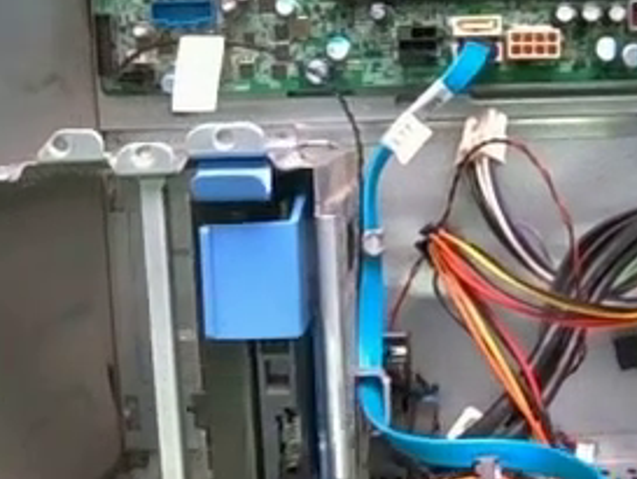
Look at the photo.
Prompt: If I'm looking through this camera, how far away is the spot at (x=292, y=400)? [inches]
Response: 8.5 in.

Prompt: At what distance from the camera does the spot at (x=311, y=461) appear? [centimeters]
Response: 22.1 cm.

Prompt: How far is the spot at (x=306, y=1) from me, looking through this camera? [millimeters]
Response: 335 mm.

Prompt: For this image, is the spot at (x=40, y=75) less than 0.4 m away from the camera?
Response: Yep.

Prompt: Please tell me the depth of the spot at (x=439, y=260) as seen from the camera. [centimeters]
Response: 30.7 cm.

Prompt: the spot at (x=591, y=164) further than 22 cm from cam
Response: Yep.

